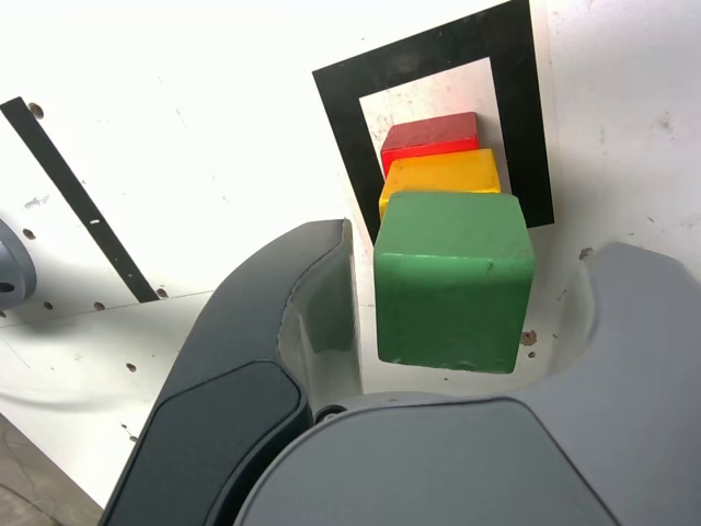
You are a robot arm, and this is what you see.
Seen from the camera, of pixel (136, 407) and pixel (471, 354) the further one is pixel (136, 407).
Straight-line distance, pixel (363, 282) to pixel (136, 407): 278 mm.
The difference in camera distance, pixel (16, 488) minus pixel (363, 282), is 2081 mm.
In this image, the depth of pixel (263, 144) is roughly 230 mm.
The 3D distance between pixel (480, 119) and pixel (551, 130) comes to 33 mm.
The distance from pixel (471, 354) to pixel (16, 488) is 3147 mm.
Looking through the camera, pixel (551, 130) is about 197 mm away.
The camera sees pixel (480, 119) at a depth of 201 mm.
